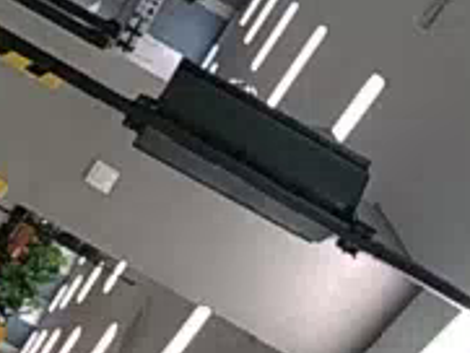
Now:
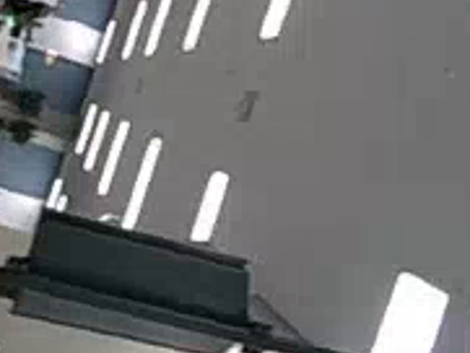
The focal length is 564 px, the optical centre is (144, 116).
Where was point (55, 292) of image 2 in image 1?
[175, 136]
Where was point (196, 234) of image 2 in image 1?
[335, 130]
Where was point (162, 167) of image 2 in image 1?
[318, 57]
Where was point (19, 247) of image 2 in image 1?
[154, 90]
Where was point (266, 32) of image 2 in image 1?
out of view
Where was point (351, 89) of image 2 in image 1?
out of view
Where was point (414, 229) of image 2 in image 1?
out of view
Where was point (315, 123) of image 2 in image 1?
out of view
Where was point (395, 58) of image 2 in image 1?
out of view
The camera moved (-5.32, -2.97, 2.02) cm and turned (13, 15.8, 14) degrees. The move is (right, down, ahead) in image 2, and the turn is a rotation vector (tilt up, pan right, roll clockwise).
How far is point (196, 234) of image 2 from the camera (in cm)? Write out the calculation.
Same point in image 1: (335, 130)
Lens distortion: small
Without the rotation = (335, 130) rotated by (-13, -15.8, -14) degrees = (189, 229)
Parallax in x = 189 − 196 = -7 px, too small to triangulate
Estimated depth ≈ 445.2 cm
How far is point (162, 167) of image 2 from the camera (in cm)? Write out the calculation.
Same point in image 1: (318, 57)
Lens distortion: small
Without the rotation = (318, 57) rotated by (-13, -15.8, -14) degrees = (155, 165)
Parallax in x = 155 − 162 = -7 px, too small to triangulate
Estimated depth ≈ 593.1 cm
